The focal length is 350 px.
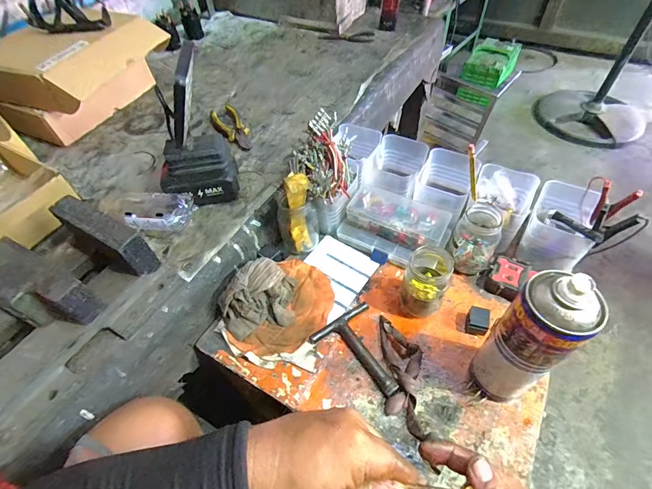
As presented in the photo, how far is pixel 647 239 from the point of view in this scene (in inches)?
46.82

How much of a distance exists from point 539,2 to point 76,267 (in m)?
2.398

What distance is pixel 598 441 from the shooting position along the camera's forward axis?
81.6 centimetres

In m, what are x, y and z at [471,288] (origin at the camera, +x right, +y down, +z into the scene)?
(0.222, 0.067, 0.537)

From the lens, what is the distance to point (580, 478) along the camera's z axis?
2.553ft

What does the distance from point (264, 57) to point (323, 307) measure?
710 mm

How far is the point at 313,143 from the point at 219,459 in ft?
1.484

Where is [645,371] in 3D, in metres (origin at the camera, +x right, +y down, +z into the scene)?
(0.828, 0.330, 0.920)

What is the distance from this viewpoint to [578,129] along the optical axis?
4.876 feet

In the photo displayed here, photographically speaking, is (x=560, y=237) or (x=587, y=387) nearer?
(x=560, y=237)

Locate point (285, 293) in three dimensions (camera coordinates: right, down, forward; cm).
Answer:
(-6.0, 7.2, 52.2)

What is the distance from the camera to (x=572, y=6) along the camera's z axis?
1799mm

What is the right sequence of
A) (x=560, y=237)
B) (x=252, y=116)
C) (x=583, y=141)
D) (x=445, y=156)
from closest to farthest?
(x=560, y=237)
(x=445, y=156)
(x=252, y=116)
(x=583, y=141)

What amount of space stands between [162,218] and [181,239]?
0.165 feet

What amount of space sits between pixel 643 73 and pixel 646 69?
41mm

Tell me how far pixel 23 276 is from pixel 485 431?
0.550 metres

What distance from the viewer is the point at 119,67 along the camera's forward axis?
26.46 inches

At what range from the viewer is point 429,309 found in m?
0.492

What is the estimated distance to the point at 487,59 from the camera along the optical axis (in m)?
1.528

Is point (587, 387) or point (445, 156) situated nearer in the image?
point (445, 156)

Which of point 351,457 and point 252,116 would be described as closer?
point 351,457

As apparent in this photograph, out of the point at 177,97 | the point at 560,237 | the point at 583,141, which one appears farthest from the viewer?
the point at 583,141

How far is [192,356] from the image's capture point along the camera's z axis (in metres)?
0.524
